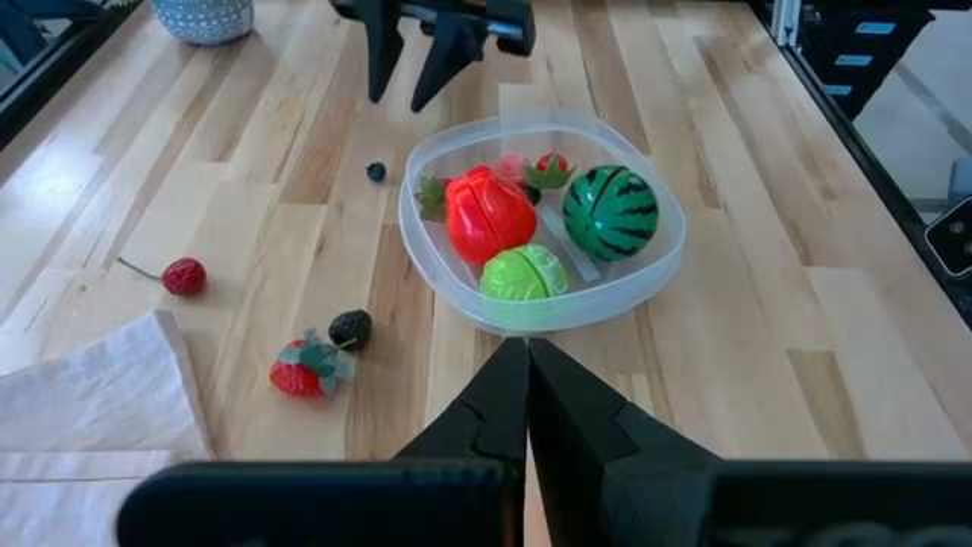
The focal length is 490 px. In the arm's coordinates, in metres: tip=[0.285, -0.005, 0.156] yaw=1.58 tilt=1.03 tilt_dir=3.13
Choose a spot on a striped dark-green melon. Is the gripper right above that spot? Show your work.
Striped dark-green melon: at (609, 202)
Where the gripper would land: (501, 535)
Gap right in the image ≈ 0.067 m
Gap up in the image ≈ 0.172 m
Image right, in the arm's axes = (cos(yaw), sin(yaw)) = (cos(1.58), sin(1.58)) = (-0.009, 1.000)
Image up, in the arm's axes = (-sin(yaw), cos(yaw)) = (-1.000, -0.009)
Move = gap right × image right + gap up × image up = 0.067 × (-0.009, 1.000) + 0.172 × (-1.000, -0.009) = (-0.173, 0.065) m
Target = tip + move = (0.285, -0.005) + (-0.173, 0.065) = (0.112, 0.060) m
Length of the move = √((-0.173)² + 0.065²) = 0.185 m
Lined up (within 0.02 m)? 0.185 ≥ 0.02, so no
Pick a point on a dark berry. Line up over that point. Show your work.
Dark berry: at (350, 327)
Where the gripper would land: (501, 535)
Gap right in the image ≈ -0.089 m
Gap up in the image ≈ 0.109 m
Image right, in the arm's axes = (cos(yaw), sin(yaw)) = (cos(1.58), sin(1.58)) = (-0.009, 1.000)
Image up, in the arm's axes = (-sin(yaw), cos(yaw)) = (-1.000, -0.009)
Move = gap right × image right + gap up × image up = -0.089 × (-0.009, 1.000) + 0.109 × (-1.000, -0.009) = (-0.108, -0.090) m
Target = tip + move = (0.285, -0.005) + (-0.108, -0.090) = (0.177, -0.095) m
Length of the move = √((-0.108)² + (-0.090)²) = 0.141 m
Already lined up (within 0.02 m)? 0.141 ≥ 0.02, so no
